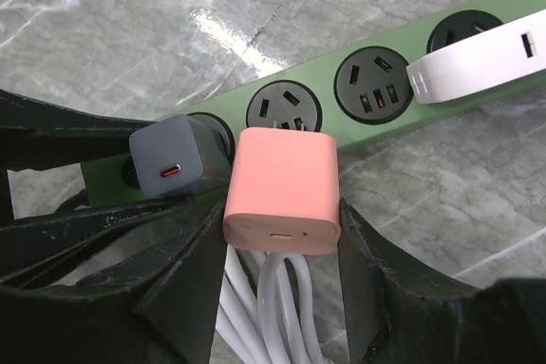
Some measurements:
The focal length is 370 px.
Q1. How wide does the plug at (284, 197) measure?
A1. Approx. 40mm

